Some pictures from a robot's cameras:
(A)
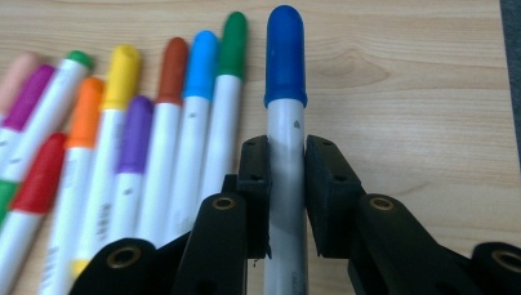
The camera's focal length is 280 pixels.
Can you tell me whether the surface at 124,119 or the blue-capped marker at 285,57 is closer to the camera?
Checking the surface at 124,119 against the blue-capped marker at 285,57, the one with less depth is the blue-capped marker at 285,57.
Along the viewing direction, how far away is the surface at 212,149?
The scene depth at the surface at 212,149 is 14.5 cm.
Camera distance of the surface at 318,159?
The distance between the lens and the surface at 318,159 is 8.7 cm.
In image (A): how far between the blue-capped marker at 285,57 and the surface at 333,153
The real-world distance between the blue-capped marker at 285,57 and the surface at 333,153 is approximately 5.2 cm.
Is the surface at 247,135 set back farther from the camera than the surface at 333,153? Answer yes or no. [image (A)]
yes
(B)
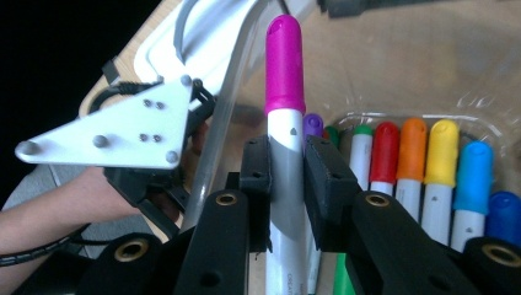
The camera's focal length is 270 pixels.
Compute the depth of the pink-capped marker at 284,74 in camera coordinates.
In camera coordinates, the pink-capped marker at 284,74 has a depth of 10.3 cm.
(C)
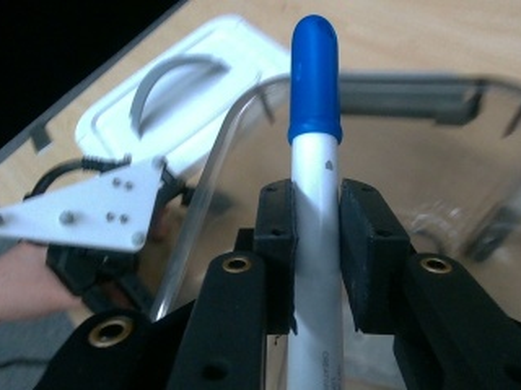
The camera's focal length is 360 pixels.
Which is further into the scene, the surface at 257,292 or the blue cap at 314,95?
For the surface at 257,292 versus the blue cap at 314,95, the deeper object is the blue cap at 314,95.
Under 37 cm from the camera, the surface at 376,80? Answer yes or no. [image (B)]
yes
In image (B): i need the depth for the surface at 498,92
Seen from the camera, the surface at 498,92 lies at a depth of 19.2 cm.
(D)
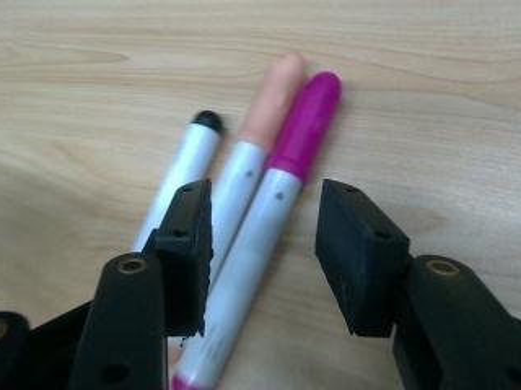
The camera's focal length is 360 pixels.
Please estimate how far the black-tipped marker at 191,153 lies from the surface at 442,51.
Measured in 3D, the distance from the black-tipped marker at 191,153 to the surface at 442,51 is 11.1 cm.
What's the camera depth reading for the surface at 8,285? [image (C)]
The depth of the surface at 8,285 is 25.1 cm.
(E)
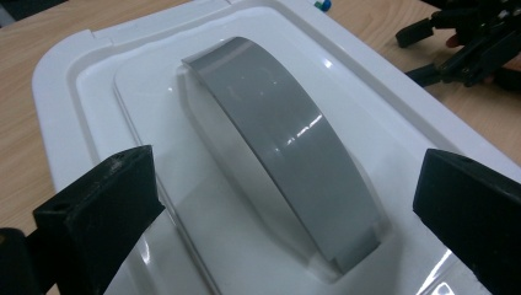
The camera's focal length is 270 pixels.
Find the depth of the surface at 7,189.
The picture puts the surface at 7,189 at a depth of 24.4 cm.
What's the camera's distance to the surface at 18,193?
Relative to the camera, the surface at 18,193 sits at a depth of 24.2 cm.
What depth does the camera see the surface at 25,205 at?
From the viewpoint of this photo, the surface at 25,205 is 23.6 cm away.
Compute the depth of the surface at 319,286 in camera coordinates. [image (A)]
The scene depth at the surface at 319,286 is 13.2 cm.
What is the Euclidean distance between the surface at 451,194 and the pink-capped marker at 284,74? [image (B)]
The Euclidean distance from the surface at 451,194 to the pink-capped marker at 284,74 measures 14.5 cm.
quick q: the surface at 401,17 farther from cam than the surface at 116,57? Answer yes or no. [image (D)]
no
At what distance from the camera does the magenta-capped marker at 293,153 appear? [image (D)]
In camera coordinates, the magenta-capped marker at 293,153 has a depth of 13.5 cm.
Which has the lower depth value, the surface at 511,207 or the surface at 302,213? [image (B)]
Between the surface at 511,207 and the surface at 302,213, the one more in the foreground is the surface at 302,213.
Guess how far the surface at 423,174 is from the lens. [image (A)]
Along the camera's viewing axis, the surface at 423,174 is 14.1 cm out.
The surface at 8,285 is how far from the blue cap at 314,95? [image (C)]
In the real scene, the blue cap at 314,95 and the surface at 8,285 are separated by 25.1 cm, point to point.
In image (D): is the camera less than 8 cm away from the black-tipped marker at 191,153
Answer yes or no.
no
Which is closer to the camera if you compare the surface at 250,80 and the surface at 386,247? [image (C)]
Of the surface at 250,80 and the surface at 386,247, nearest the camera position is the surface at 386,247.
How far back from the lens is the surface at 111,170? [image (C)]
The scene depth at the surface at 111,170 is 22.2 cm.
